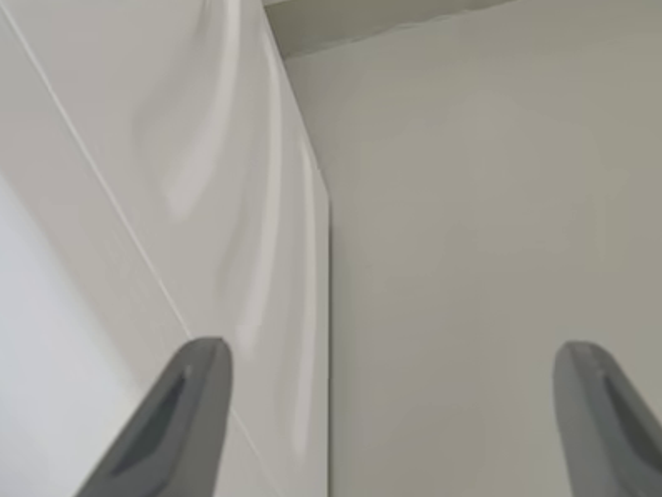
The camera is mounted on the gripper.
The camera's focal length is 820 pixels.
Query: In this photo, does the spot at pixel (632, 459) lie less than 2 inches from the point the shot was taken from? Write 1 for yes and 0 for no.
Result: 0
Query: In this photo, does the spot at pixel (20, 459) lie less than 9.6 inches from the point the shot was taken from? Write 1 for yes and 0 for no.
Result: 0
Query: In this photo, does the spot at pixel (244, 100) lie less than 30 inches from the point the shot was taken from? Write 1 for yes and 0 for no.
Result: 1
Query: In this photo, does the spot at pixel (5, 177) lie less than 12 inches from the point the shot was taken from? Write 1 for yes and 0 for no.
Result: 1
